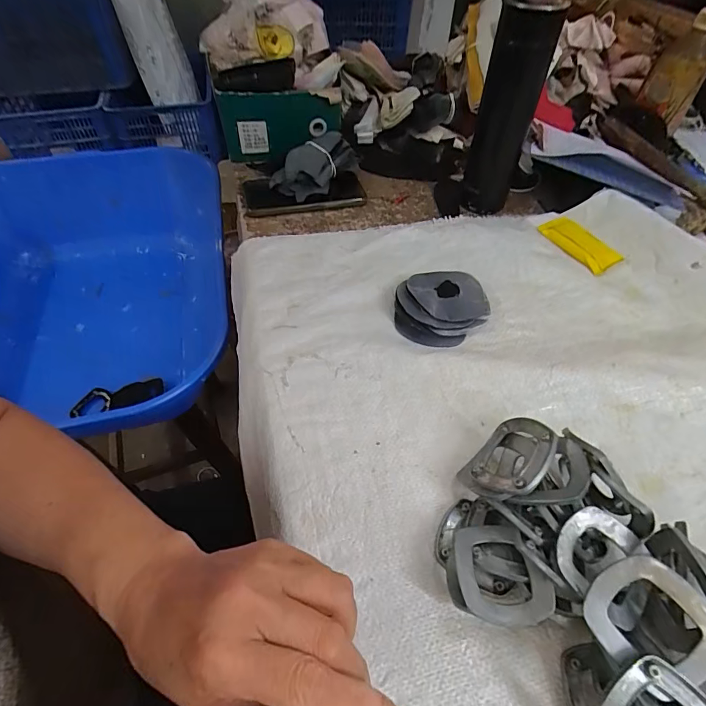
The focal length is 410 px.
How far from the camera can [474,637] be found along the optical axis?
0.27 meters

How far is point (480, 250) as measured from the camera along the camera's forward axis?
1.662 feet

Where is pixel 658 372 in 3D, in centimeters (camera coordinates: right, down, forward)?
(28.9, 1.8, 39.0)

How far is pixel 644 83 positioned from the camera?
2.132 feet

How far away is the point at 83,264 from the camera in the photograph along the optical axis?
83.0 cm

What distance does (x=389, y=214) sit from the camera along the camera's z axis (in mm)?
566

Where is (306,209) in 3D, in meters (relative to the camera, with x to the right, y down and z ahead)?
(-0.062, -0.190, 0.547)

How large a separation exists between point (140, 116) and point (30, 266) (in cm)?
107.2

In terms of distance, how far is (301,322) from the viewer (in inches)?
16.78

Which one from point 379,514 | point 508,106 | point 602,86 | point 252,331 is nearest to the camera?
point 379,514

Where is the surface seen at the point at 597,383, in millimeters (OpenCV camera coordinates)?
(229, 29, 386)

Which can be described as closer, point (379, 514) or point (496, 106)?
point (379, 514)

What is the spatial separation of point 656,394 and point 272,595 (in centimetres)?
37.9

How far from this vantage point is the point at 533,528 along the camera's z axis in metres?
0.28

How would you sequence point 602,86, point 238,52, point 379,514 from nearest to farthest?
point 379,514, point 238,52, point 602,86

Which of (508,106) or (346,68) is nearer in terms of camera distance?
(508,106)

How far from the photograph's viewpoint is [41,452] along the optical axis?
26.5cm

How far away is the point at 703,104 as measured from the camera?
0.76 meters

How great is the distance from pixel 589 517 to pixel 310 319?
0.29m

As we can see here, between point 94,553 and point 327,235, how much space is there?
0.41 metres

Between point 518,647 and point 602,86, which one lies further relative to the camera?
point 602,86

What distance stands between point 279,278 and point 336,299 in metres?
0.07

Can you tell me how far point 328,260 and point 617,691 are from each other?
0.43 m
